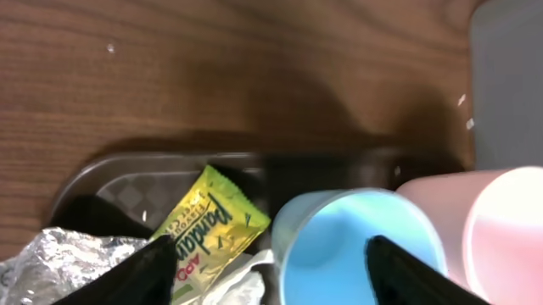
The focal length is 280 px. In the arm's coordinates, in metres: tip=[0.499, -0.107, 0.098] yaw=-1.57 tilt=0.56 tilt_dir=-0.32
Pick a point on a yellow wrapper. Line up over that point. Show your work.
Yellow wrapper: pixel (212, 230)
Where the gripper would land: (247, 216)
Offset right in the image ≈ -0.021 m
Offset up in the image ≈ -0.009 m
Image right, in the arm's axes = (cos(yaw), sin(yaw)) = (cos(-1.57), sin(-1.57)) = (0.001, -1.000)
Image up, in the arm's axes = (-sin(yaw), cos(yaw)) = (1.000, 0.001)
Move = offset right · image right + offset up · image up = -0.021 · (0.001, -1.000) + (-0.009) · (1.000, 0.001) = (-0.009, 0.021) m
New position = tip + move = (0.499, -0.107) + (-0.009, 0.021) = (0.490, -0.086) m
Length of the move = √((-0.009)² + 0.021²) = 0.023 m
Lined up to begin with (within 0.02 m)? 0.023 ≥ 0.02, so no
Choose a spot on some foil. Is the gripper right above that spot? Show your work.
Foil: pixel (69, 263)
Where the gripper would land: (247, 216)
Offset right in the image ≈ -0.098 m
Offset up in the image ≈ -0.024 m
Image right, in the arm's axes = (cos(yaw), sin(yaw)) = (cos(-1.57), sin(-1.57)) = (0.001, -1.000)
Image up, in the arm's axes = (-sin(yaw), cos(yaw)) = (1.000, 0.001)
Move = offset right · image right + offset up · image up = -0.098 · (0.001, -1.000) + (-0.024) · (1.000, 0.001) = (-0.024, 0.098) m
New position = tip + move = (0.499, -0.107) + (-0.024, 0.098) = (0.475, -0.009) m
Length of the move = √((-0.024)² + 0.098²) = 0.101 m
Lined up (within 0.02 m)? 0.101 ≥ 0.02, so no
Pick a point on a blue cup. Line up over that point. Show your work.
Blue cup: pixel (356, 249)
Where the gripper would land: (247, 216)
Offset right in the image ≈ 0.068 m
Offset up in the image ≈ -0.021 m
Image right, in the arm's axes = (cos(yaw), sin(yaw)) = (cos(-1.57), sin(-1.57)) = (0.001, -1.000)
Image up, in the arm's axes = (-sin(yaw), cos(yaw)) = (1.000, 0.001)
Move = offset right · image right + offset up · image up = 0.068 · (0.001, -1.000) + (-0.021) · (1.000, 0.001) = (-0.021, -0.068) m
New position = tip + move = (0.499, -0.107) + (-0.021, -0.068) = (0.478, -0.175) m
Length of the move = √((-0.021)² + (-0.068)²) = 0.071 m
Lined up to begin with (within 0.02 m)? 0.071 ≥ 0.02, so no
